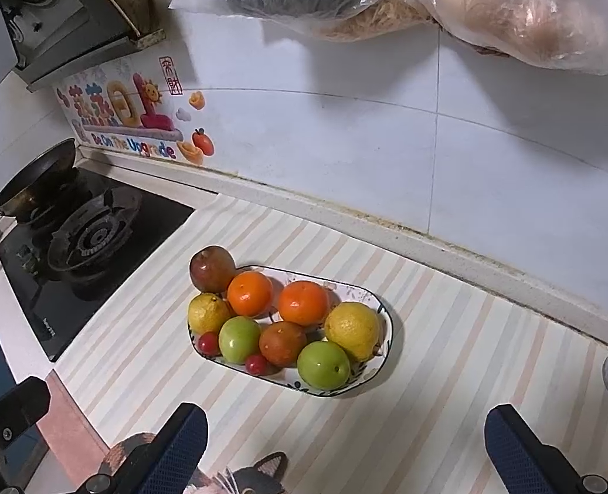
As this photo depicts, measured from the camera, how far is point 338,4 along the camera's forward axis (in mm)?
260

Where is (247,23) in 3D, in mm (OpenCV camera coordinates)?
(-82, -301, 413)

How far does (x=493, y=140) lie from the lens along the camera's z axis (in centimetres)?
33.4

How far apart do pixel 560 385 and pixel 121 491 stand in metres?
0.47

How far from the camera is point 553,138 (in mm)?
284

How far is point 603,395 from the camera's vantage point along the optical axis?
311 mm

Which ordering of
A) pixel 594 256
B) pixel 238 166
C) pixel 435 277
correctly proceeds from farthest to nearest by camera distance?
1. pixel 238 166
2. pixel 435 277
3. pixel 594 256

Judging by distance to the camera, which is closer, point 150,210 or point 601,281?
point 601,281

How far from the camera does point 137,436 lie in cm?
39.6

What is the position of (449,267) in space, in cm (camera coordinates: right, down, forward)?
(20.4, 2.6, 48.3)

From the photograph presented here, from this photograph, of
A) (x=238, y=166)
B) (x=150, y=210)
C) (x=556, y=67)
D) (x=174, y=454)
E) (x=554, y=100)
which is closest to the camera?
(x=174, y=454)

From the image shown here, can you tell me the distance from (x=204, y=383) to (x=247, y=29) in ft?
1.54

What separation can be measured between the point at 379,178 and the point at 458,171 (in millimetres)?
115

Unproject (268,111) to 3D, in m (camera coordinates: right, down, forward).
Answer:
(-0.055, -0.202, 0.512)

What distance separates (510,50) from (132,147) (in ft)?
3.02

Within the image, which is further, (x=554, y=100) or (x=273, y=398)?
(x=273, y=398)

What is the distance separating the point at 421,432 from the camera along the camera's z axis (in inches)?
13.54

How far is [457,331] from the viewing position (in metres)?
0.42

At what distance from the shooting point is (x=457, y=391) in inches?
14.53

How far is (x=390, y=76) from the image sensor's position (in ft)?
1.19

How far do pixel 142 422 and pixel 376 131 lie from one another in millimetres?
480

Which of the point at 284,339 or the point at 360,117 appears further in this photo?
the point at 360,117

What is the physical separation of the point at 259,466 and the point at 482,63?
482 mm
